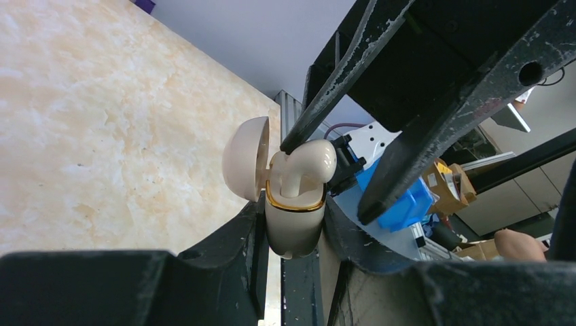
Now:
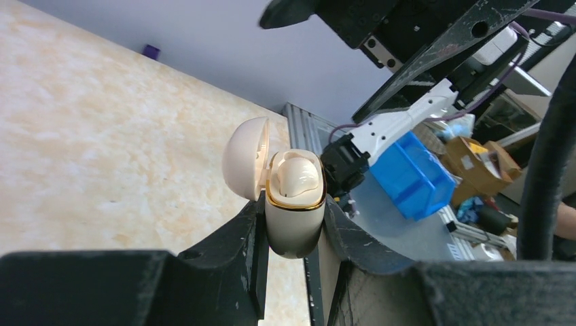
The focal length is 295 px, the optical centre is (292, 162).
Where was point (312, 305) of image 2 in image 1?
[284, 307]
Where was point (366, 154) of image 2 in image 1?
[362, 160]
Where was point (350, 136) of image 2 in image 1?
[348, 138]
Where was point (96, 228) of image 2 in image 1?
[56, 193]
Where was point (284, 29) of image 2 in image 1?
[296, 12]
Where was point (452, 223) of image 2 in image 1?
[421, 239]
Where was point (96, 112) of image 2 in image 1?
[72, 57]
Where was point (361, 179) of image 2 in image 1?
[353, 185]
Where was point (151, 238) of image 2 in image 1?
[121, 214]
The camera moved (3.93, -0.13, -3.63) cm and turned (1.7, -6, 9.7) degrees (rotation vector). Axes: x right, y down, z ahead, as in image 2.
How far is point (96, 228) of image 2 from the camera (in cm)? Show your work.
In image 1: (56, 193)
Lens distortion: small
With the camera's turn undone = (56, 193) rotated by (-1.7, 6, -9.7) degrees = (110, 234)
Parallax in x = 110 - 96 = 14 px
Pixels from centre = 110 - 292 = -182 px
Depth = (focal length × move right - pixels from centre × move ahead) / parallax = (295 × 3.93 - (-182) × (-3.63)) / 14 = (1159.35 - 660.66) / 14 = 498.69 / 14 = 35.6 cm
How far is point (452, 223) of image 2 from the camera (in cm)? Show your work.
In image 1: (421, 239)
Lens distortion: small
With the camera's turn undone = (421, 239) rotated by (-1.7, 6, -9.7) degrees = (474, 226)
Parallax in x = 474 - 452 = 22 px
Pixels from centre = 474 - 292 = 182 px
Depth = (focal length × move right - pixels from centre × move ahead) / parallax = (295 × 3.93 - 182 × (-3.63)) / 22 = (1159.35 - (-660.66)) / 22 = 1820.01 / 22 = 82.7 cm
